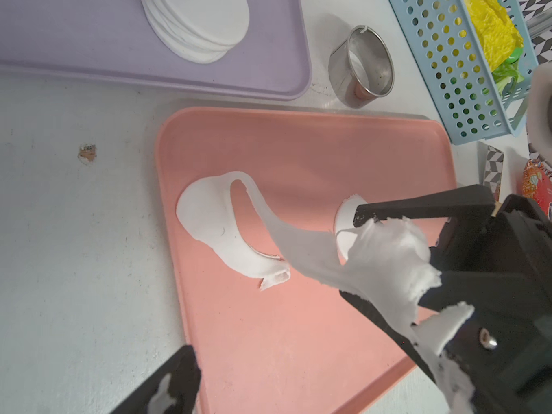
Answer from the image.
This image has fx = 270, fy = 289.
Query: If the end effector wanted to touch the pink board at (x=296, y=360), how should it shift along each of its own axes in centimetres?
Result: Move 0.4 cm left, 15.3 cm down and 9.4 cm forward.
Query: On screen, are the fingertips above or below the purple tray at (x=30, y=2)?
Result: The fingertips appear below the purple tray at (x=30, y=2) in the picture.
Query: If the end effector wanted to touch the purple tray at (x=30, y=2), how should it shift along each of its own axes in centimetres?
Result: Move 17.2 cm left, 10.9 cm up and 14.4 cm forward.
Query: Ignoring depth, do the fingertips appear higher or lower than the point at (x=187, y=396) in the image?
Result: The fingertips are higher in the image.
